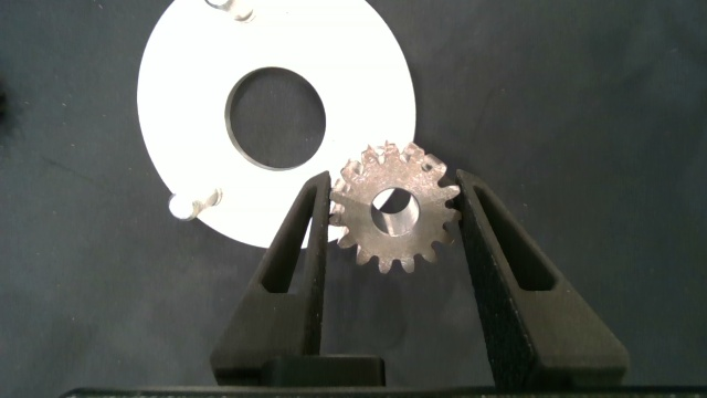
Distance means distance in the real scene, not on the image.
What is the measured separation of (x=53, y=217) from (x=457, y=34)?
0.800ft

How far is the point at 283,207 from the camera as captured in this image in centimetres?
19.3

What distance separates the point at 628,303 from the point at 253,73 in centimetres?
24.5

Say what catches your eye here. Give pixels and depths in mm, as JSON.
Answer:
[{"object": "disc", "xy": [365, 66], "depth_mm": 172}]

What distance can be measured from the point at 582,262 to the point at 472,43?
134 millimetres

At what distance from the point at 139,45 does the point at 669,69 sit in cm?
26.0

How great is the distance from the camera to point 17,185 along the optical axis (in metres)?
0.20

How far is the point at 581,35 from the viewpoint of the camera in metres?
0.17

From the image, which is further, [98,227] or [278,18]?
[98,227]

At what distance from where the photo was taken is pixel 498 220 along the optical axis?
0.10 metres

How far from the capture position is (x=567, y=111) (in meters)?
0.18

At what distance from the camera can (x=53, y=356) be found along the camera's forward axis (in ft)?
0.77

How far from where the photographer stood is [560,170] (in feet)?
0.61

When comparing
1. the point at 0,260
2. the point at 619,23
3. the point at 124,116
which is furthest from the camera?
the point at 0,260

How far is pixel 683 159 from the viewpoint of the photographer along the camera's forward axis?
0.18 metres

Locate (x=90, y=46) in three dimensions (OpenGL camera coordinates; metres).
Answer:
(-0.135, 0.077, -0.179)

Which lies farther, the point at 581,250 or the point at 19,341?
the point at 19,341

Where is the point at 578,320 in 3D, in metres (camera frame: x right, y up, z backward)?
(0.043, -0.023, -0.069)
